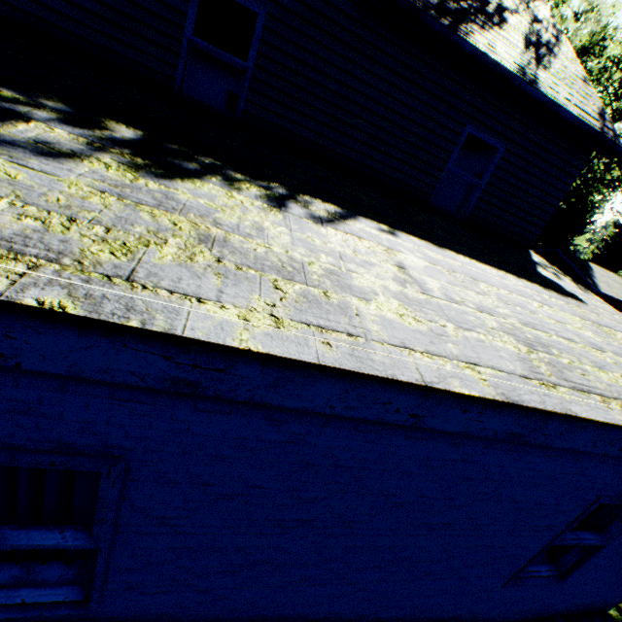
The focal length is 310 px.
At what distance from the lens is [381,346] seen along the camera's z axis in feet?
5.45

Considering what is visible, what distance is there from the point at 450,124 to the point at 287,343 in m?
6.43

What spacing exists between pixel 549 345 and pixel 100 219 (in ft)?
11.3

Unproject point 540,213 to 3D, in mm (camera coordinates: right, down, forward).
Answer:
(5269, -2239, 7129)

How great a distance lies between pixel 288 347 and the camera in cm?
136

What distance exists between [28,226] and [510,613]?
627cm

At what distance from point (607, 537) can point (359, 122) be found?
6725 mm

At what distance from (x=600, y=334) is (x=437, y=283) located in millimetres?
2566

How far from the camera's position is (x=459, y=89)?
222 inches

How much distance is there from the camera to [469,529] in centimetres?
270

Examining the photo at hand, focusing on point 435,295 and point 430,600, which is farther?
point 430,600

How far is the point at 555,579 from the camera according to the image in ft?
12.3

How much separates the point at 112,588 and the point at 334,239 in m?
2.98

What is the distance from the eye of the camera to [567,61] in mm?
7516

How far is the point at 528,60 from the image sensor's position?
6.13m

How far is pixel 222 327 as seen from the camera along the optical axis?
130 centimetres

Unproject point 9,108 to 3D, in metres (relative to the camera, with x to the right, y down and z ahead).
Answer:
(-2.06, -1.38, 2.12)

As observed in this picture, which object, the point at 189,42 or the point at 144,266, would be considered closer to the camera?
the point at 144,266

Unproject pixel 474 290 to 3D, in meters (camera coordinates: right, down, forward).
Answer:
(1.65, -0.21, 3.14)

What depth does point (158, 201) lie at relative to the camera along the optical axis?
194cm

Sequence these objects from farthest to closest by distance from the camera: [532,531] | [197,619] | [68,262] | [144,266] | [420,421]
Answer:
[532,531] > [197,619] > [420,421] > [144,266] > [68,262]

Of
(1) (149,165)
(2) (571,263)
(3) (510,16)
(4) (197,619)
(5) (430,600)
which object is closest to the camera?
(1) (149,165)

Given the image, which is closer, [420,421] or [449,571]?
[420,421]
